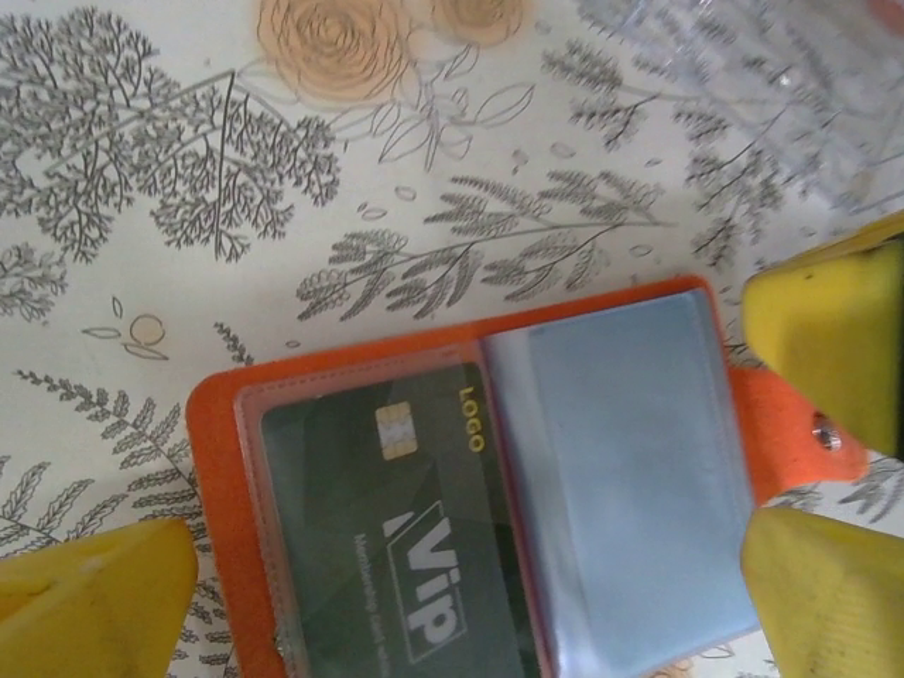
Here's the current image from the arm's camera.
(1) Horizontally, is the gripper to the left or right of the black VIP credit card at (383,552) in the frame?
Solution: right
(2) Relative to the orange card holder at (213,468), where is the black VIP credit card at (383,552) along the camera's left/right, up/down and forward/back axes?
Solution: 35 millimeters to the right, 18 millimeters down and 0 millimeters forward
